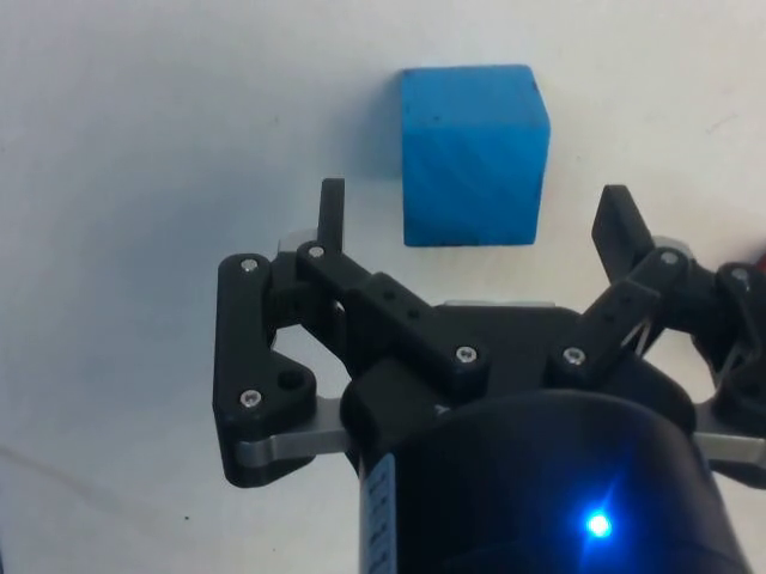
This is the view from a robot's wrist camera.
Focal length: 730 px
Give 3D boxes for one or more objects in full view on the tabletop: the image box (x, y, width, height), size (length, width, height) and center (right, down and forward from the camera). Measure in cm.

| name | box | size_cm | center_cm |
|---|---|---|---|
| blue cube | [401, 66, 150, 180] | [4.8, 4.7, 5.4] | [3.2, -5.2, 27.6] |

